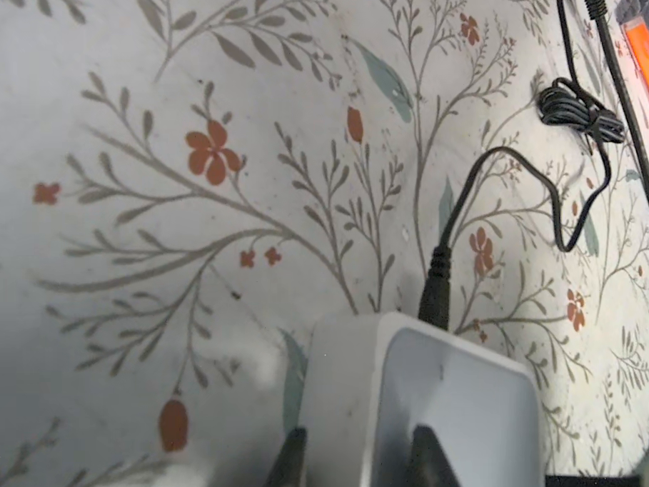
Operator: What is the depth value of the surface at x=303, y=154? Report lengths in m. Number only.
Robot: 0.124
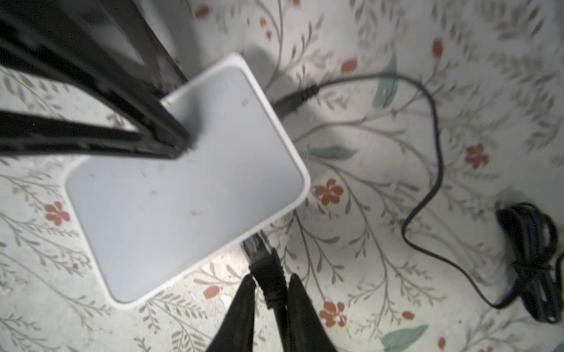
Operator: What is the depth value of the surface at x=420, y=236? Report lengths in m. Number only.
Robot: 0.123
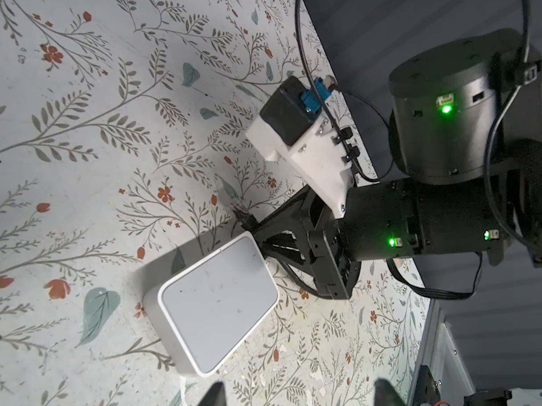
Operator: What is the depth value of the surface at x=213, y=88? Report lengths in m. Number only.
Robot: 0.343
